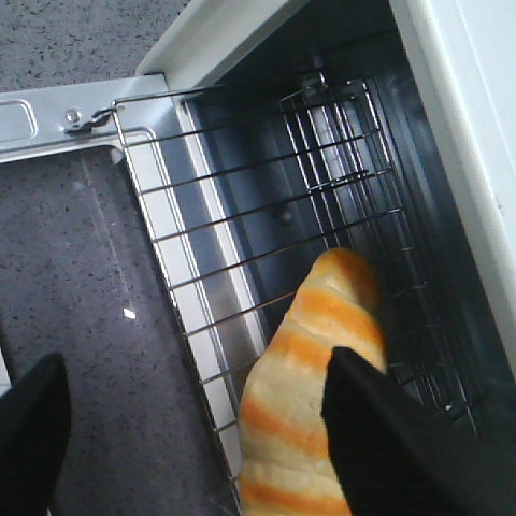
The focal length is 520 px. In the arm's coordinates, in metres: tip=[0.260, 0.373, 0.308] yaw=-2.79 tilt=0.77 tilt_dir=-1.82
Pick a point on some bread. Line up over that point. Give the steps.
Bread: pixel (287, 477)
Spot straight below the gripper: (50, 391)
Error right in the picture ~ 0.082 m
Error up in the picture ~ -0.038 m
Picture right, in the arm's axes = (cos(yaw), sin(yaw)) = (cos(-2.79), sin(-2.79)) = (-0.939, -0.344)
Picture up, in the arm's axes = (-sin(yaw), cos(yaw)) = (0.344, -0.939)
Move = error right * picture right + error up * picture up = 0.082 * (-0.939, -0.344) + (-0.038) * (0.344, -0.939) = (-0.090, 0.007) m
Goal = tip + move = (0.260, 0.373) + (-0.090, 0.007) = (0.170, 0.380) m
Length of the move = sqrt((-0.090)**2 + 0.007**2) = 0.090 m
Lined up to begin with (within 0.02 m)? 0.090 >= 0.02, so no
